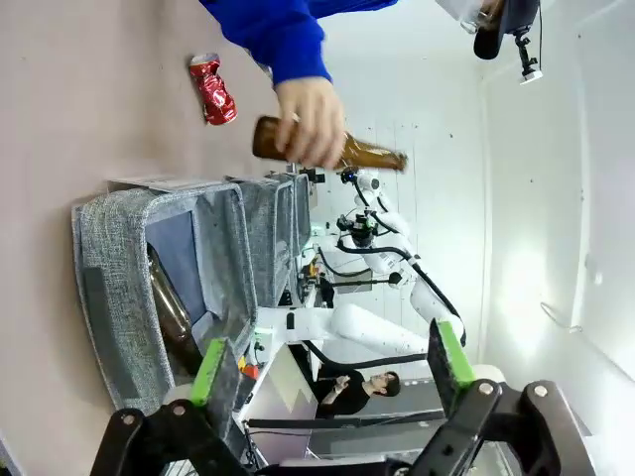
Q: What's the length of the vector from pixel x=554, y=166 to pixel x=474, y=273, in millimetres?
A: Approximately 1714 mm.
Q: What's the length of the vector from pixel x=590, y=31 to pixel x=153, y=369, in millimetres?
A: Approximately 2498 mm.
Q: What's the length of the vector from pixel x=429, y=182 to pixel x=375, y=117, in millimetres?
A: Approximately 889 mm.
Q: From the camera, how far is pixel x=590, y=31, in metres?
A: Roughly 1.407 m from the viewpoint.
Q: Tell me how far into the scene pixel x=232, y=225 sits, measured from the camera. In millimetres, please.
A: Around 520 mm.
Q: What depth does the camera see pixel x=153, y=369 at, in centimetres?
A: I'd estimate 26.9 cm.
